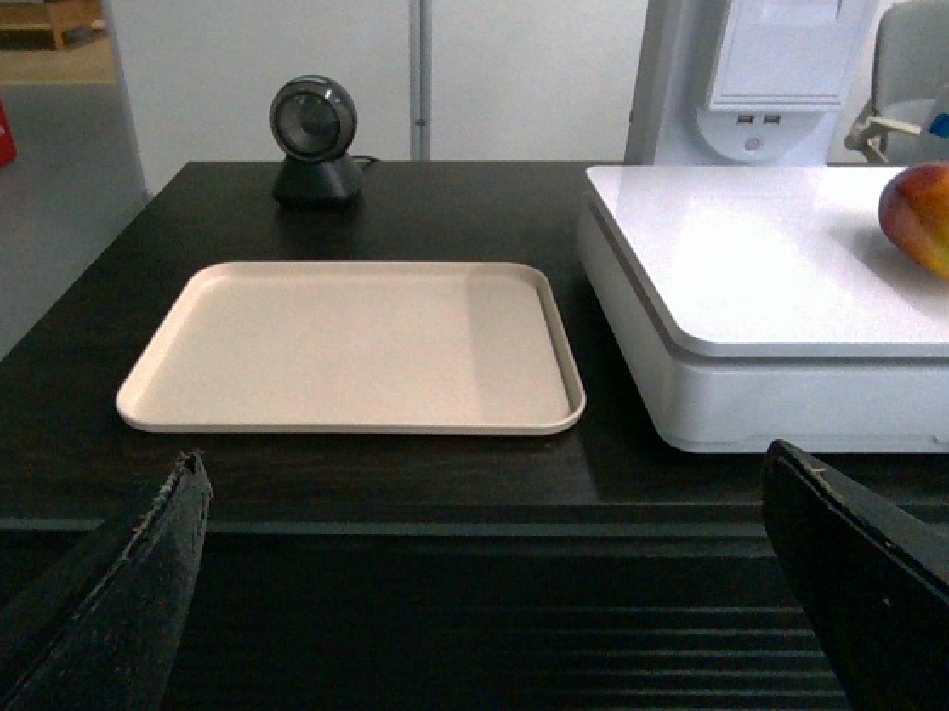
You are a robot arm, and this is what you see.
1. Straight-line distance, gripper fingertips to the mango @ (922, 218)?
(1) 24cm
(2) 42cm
(2) 42cm
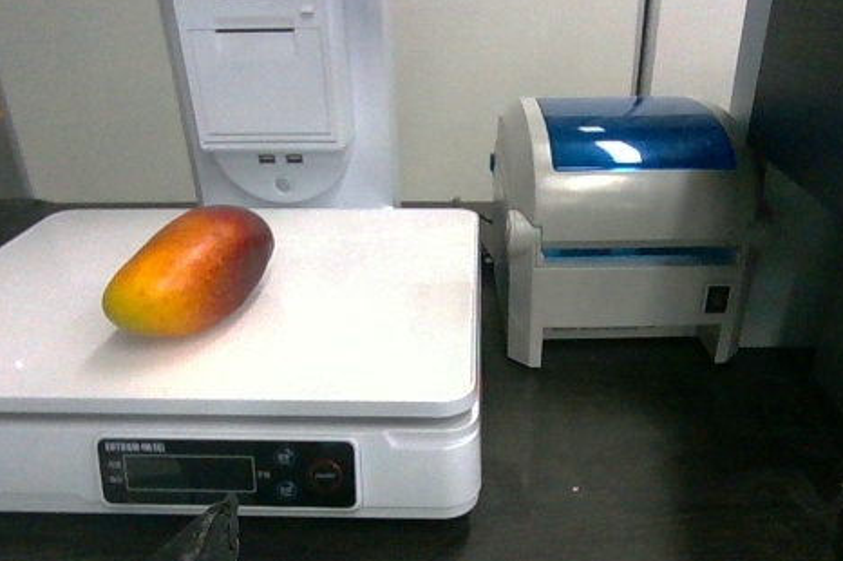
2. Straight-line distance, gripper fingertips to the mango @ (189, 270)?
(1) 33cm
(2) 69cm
(1) 33cm
